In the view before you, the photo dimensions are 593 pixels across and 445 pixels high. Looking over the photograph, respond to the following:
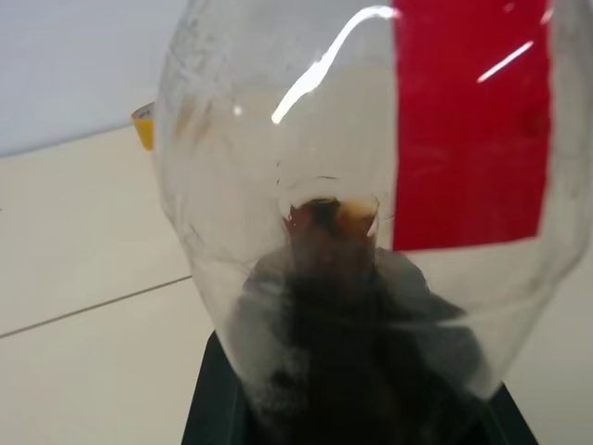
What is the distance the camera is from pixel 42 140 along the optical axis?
0.53 metres

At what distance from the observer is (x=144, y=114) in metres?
0.47

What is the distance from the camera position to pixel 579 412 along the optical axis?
14.0 centimetres

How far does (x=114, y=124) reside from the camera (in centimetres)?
55.0
